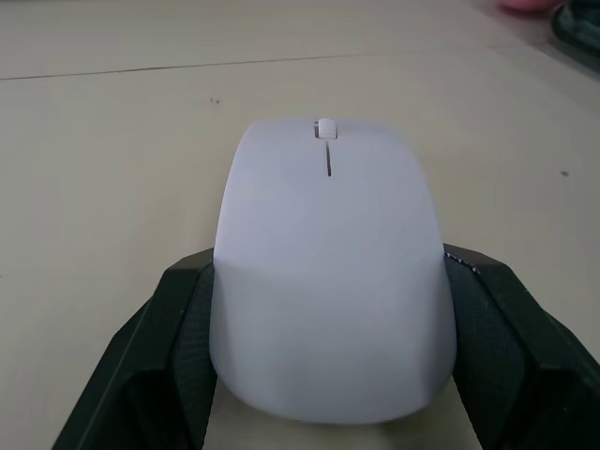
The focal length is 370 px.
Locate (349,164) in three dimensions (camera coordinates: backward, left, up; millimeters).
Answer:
(-105, -15, 17)

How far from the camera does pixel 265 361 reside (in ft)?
0.245

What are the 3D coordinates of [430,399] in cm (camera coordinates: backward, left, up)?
(-7.5, -2.8, -3.6)

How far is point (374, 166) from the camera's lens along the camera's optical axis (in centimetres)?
10.5

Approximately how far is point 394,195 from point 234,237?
0.043 meters

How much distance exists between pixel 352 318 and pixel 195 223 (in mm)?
63

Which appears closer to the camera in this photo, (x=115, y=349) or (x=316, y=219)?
(x=115, y=349)

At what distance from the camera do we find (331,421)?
0.072 metres

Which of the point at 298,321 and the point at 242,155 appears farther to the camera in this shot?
the point at 242,155

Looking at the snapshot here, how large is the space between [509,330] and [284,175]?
0.065m

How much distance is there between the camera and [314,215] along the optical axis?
9.1cm

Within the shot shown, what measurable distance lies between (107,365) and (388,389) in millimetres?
53

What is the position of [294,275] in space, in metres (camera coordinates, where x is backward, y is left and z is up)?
(-0.082, 0.001, -0.011)

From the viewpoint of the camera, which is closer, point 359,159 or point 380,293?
point 380,293

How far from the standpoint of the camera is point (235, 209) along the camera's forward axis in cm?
9.4

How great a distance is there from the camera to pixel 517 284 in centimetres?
6.9

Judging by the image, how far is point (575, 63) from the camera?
0.764 feet

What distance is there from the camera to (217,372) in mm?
78

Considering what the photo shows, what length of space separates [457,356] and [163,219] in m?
0.093

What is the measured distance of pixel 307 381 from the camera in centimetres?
7.3

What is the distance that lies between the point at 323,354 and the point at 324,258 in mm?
21
